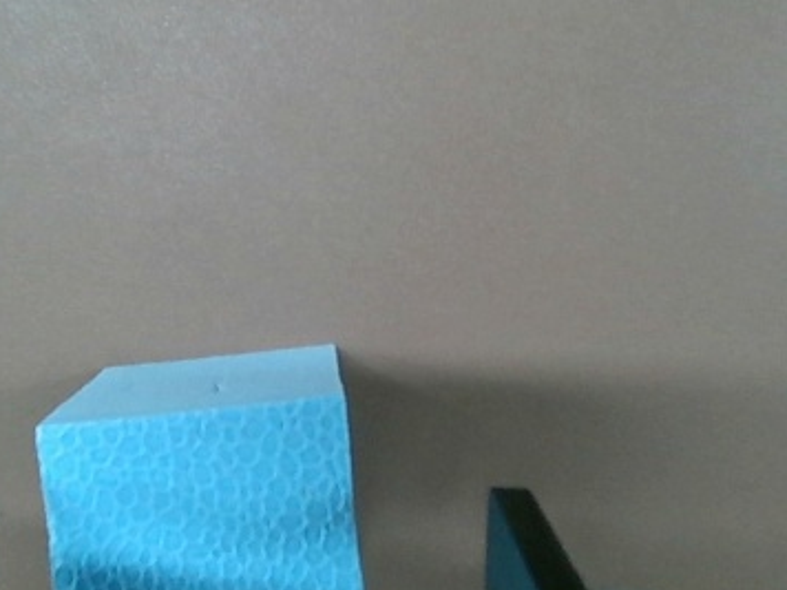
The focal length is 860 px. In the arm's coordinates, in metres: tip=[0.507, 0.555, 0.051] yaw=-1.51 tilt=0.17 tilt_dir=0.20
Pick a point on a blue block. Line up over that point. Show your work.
Blue block: pixel (211, 533)
Where the gripper would land: (243, 504)
Gap right in the image: about -0.005 m
Gap up in the image: about -0.001 m
Image right, in the arm's axes = (cos(yaw), sin(yaw)) = (cos(-1.51), sin(-1.51)) = (0.061, -0.998)
Image up, in the arm's axes = (-sin(yaw), cos(yaw)) = (0.998, 0.061)
Move = gap right * image right + gap up * image up = -0.005 * (0.061, -0.998) + (-0.001) * (0.998, 0.061) = (-0.001, 0.005) m
Goal = tip + move = (0.507, 0.555) + (-0.001, 0.005) = (0.506, 0.560) m
Distance to move = sqrt((-0.001)^2 + 0.005^2) = 0.005 m
Lined up to begin with (within 0.02 m)? 0.005 < 0.02, so yes
